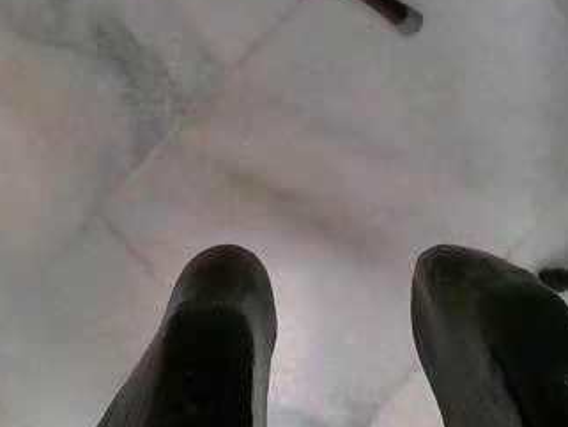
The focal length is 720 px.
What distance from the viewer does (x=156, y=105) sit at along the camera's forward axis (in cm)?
68.5

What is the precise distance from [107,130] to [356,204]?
0.818 feet

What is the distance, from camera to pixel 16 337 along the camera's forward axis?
0.640 meters

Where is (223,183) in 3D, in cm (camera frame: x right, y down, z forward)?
(-5.8, -2.8, 68.3)

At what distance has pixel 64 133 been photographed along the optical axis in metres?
0.671

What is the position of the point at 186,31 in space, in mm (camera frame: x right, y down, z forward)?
(-95, -177, 698)

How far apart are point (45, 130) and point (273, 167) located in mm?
219

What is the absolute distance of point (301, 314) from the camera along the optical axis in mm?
677

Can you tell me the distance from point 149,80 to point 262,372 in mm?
642

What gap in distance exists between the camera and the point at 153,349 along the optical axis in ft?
0.239

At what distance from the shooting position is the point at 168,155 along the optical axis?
68.0 centimetres

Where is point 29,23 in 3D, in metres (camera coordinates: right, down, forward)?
(-0.244, -0.181, 0.681)

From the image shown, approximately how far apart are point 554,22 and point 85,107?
1.606 feet

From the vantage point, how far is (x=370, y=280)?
689mm

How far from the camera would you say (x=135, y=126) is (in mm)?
679

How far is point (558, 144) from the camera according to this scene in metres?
0.736

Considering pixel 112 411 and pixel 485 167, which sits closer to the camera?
pixel 112 411

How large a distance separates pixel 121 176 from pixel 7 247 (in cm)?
12.2

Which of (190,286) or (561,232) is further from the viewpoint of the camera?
(561,232)

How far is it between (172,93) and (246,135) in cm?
8.2
